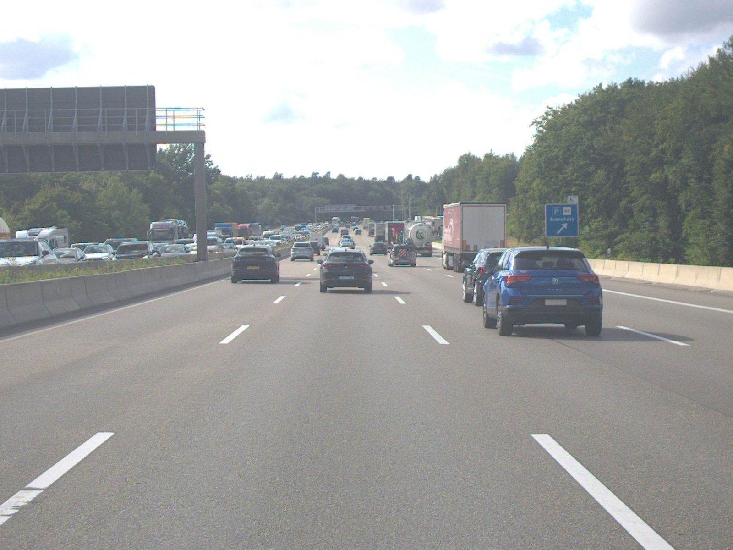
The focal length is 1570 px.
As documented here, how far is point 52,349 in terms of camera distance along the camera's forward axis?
2279cm

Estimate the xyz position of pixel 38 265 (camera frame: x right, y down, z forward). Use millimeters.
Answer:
(-7846, -230, 37525)

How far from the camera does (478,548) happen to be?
810 cm

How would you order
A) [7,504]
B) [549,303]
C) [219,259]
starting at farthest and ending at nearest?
[219,259]
[549,303]
[7,504]

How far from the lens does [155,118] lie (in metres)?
79.8

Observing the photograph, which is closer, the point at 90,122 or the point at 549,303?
the point at 549,303

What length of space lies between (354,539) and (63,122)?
72163 millimetres

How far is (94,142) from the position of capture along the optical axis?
261ft

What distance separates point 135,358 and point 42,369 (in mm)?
2154

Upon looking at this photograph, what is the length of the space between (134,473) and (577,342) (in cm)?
1529

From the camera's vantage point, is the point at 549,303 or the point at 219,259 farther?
the point at 219,259

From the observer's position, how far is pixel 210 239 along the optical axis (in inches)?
3094

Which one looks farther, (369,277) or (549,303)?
(369,277)

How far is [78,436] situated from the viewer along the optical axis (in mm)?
12646

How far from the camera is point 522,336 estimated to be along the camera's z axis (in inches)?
1028

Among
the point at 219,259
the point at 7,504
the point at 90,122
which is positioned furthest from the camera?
the point at 90,122

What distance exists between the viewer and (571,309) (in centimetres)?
2517

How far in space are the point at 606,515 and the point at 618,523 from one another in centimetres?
39

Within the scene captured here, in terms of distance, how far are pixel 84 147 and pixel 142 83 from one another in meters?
4.40

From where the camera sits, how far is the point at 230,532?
330 inches

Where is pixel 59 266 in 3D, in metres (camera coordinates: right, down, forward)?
(-7.86, -0.22, 40.17)

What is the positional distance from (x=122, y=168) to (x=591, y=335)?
55843mm

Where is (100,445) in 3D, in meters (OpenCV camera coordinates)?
(-2.04, 1.30, 12.03)
